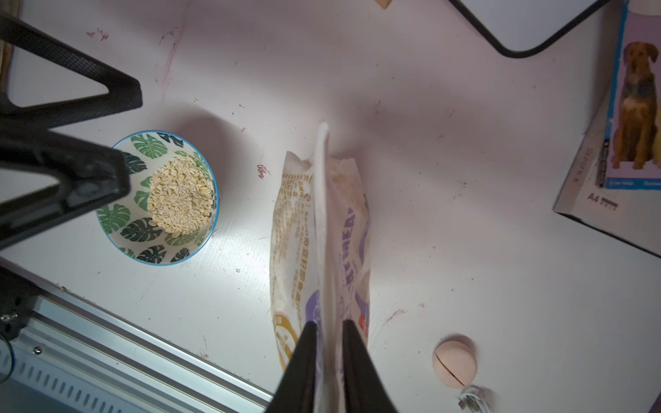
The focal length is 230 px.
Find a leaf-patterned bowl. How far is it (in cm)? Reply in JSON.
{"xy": [143, 229], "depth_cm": 25.0}
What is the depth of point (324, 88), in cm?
26.8
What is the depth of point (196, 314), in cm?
28.9
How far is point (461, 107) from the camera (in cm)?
26.8
